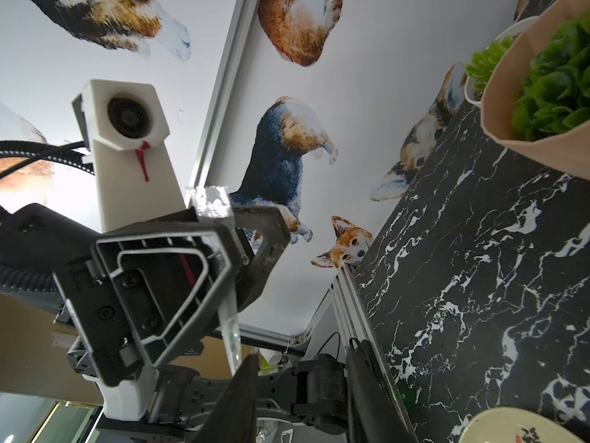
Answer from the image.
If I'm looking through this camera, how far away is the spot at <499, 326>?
27.8 cm

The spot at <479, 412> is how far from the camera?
26.8 cm

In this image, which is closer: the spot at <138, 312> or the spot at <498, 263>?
the spot at <138, 312>

